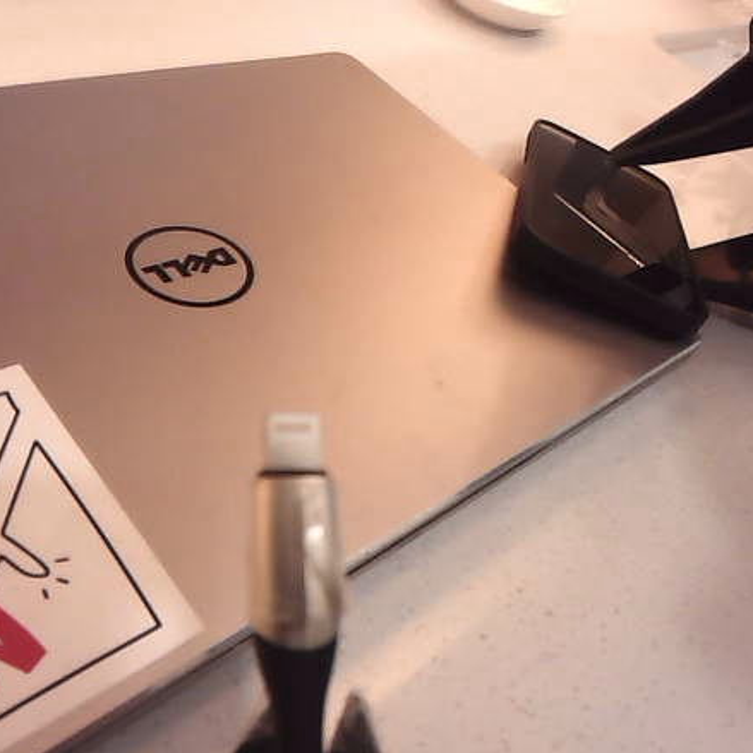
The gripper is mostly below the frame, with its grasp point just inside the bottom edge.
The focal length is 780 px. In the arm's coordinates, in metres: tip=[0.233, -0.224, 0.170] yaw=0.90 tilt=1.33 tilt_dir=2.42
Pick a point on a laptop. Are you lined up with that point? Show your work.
Laptop: at (204, 249)
Going straight down, the gripper lands at: (312, 725)
Error right in the picture: about -0.042 m
Error up in the picture: about 0.182 m
Picture right, in the arm's axes = (cos(yaw), sin(yaw)) = (cos(0.90), sin(0.90)) = (0.622, 0.783)
Picture up, in the arm's axes = (-sin(yaw), cos(yaw)) = (-0.783, 0.622)
Move = error right * picture right + error up * picture up = -0.042 * (0.622, 0.783) + 0.182 * (-0.783, 0.622) = (-0.169, 0.080) m
New position = tip + move = (0.233, -0.224) + (-0.169, 0.080) = (0.064, -0.144) m
Length of the move = sqrt((-0.169)^2 + 0.080^2) = 0.187 m
Lined up (within 0.02 m)? 0.187 >= 0.02, so no
